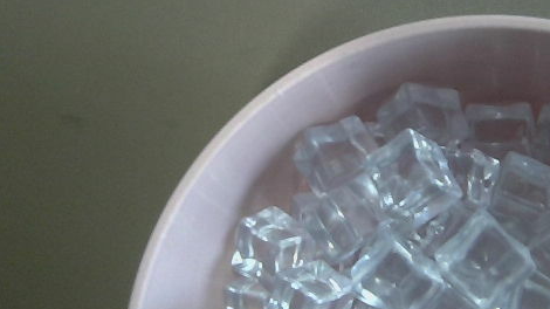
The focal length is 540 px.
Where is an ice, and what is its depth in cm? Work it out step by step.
Pixel: (426, 109)
Edges: (380, 107), (463, 118)
Size in pixels = sqrt((463 - 380)^2 + (118 - 107)^2) = 84 px
Actual size ≈ 3.1 cm
Depth = focal length * actual size / size in pixels = 540 * 3.1 / 84 = 19.9 cm
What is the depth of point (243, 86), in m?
0.252
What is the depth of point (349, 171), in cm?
19.1
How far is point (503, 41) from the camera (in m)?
0.154
